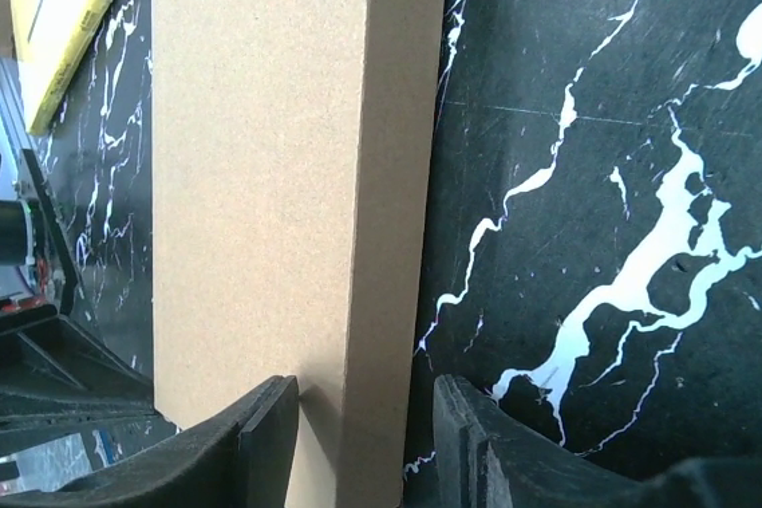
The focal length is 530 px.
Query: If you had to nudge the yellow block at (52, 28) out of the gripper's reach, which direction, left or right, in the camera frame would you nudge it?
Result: Left
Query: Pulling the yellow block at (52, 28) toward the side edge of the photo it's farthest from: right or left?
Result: Right
